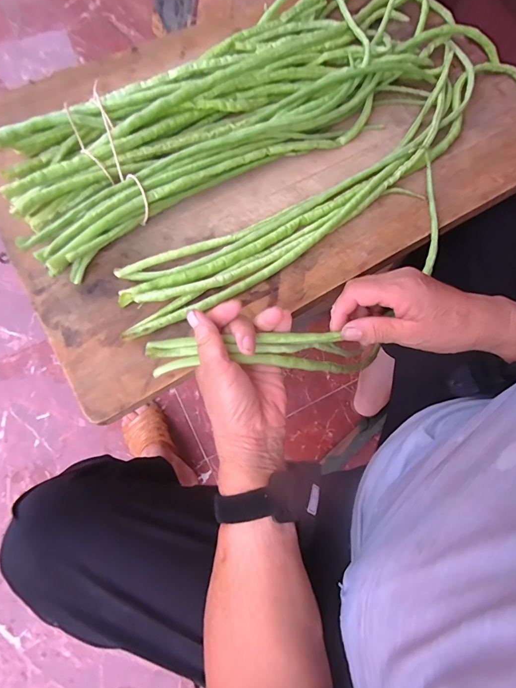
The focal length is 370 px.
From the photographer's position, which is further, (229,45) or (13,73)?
(13,73)

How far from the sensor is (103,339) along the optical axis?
35.8 centimetres

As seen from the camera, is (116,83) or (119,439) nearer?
(116,83)

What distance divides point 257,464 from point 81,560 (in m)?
0.152

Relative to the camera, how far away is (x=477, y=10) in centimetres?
61.2

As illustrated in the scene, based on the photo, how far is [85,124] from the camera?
39.4 cm

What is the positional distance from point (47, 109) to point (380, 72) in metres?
0.406

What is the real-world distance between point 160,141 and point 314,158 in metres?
0.179

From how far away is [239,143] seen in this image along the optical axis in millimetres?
395

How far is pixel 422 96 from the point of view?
1.556 feet

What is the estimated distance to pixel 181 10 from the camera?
102.4 centimetres

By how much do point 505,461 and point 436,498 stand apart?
0.162ft

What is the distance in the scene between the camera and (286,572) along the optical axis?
0.276 m

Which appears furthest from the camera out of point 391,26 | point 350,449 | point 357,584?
point 350,449

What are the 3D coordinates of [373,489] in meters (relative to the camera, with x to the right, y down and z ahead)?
(0.107, 0.135, 0.345)

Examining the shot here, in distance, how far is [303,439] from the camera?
0.796 m

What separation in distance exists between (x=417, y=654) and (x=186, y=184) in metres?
0.412

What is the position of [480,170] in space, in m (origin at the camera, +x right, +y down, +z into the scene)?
(0.277, -0.216, 0.451)

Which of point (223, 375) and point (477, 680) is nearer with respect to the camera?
point (477, 680)

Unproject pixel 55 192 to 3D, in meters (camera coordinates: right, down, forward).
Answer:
(-0.201, -0.151, 0.366)

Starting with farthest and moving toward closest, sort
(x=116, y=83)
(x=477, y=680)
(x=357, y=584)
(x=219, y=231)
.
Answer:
(x=116, y=83) → (x=219, y=231) → (x=357, y=584) → (x=477, y=680)

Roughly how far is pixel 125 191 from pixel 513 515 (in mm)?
402

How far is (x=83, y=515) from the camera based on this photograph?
0.305m
